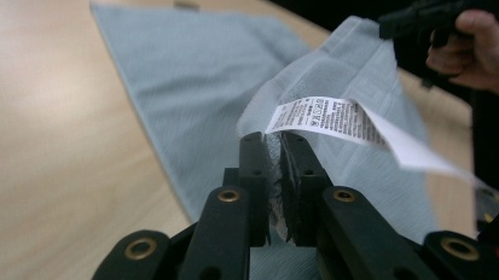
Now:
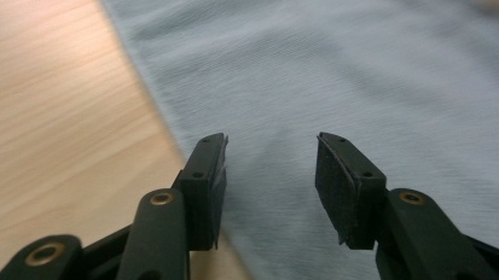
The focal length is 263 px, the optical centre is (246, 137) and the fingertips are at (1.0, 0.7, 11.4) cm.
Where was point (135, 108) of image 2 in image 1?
[137, 138]
